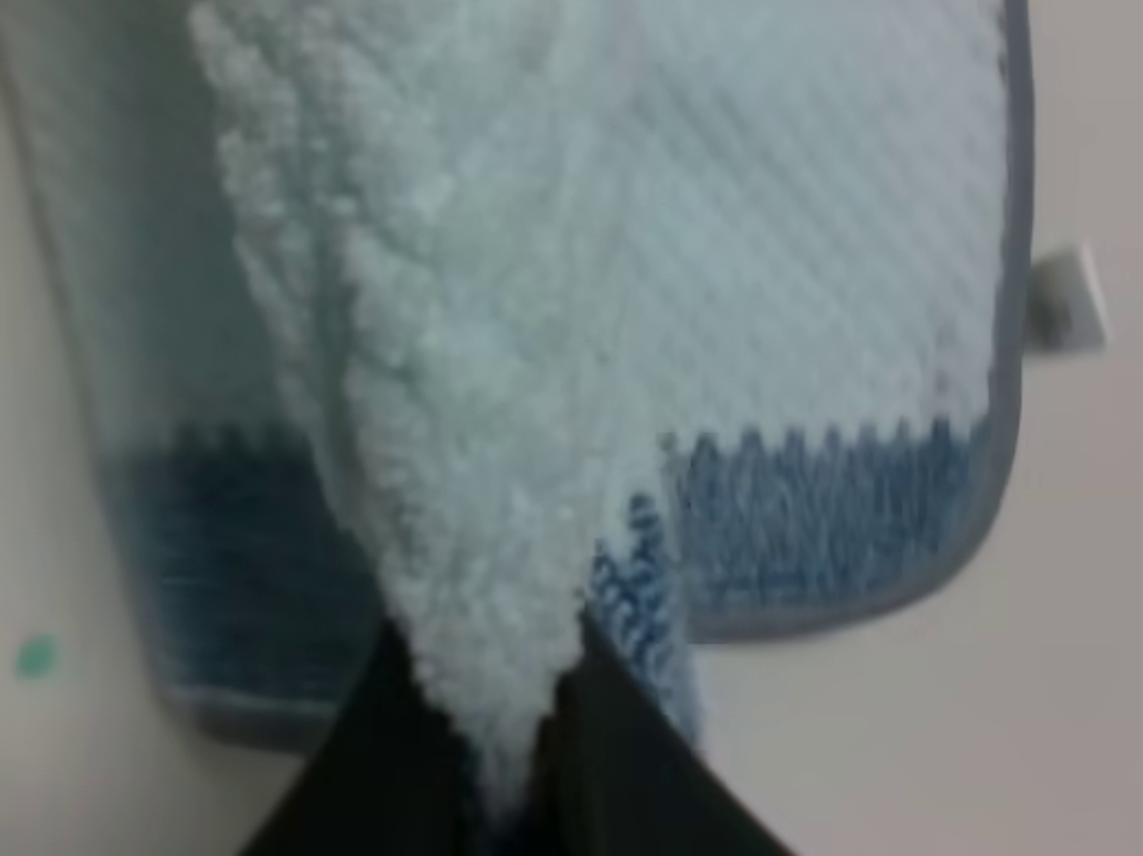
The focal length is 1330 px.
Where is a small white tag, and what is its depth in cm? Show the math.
Position in the image: (1071, 294)
Endpoints: (1060, 251), (1066, 354)
Size in pixels = sqrt((1066 - 1060)^2 + (354 - 251)^2) = 103 px
Physical size: about 1.9 cm
Distance from the camera = focal length * physical size / size in pixels = 1330 * 1.9 / 103 = 24.5 cm
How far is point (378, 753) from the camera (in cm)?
8.7
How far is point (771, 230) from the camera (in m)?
0.243
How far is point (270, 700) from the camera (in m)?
0.246
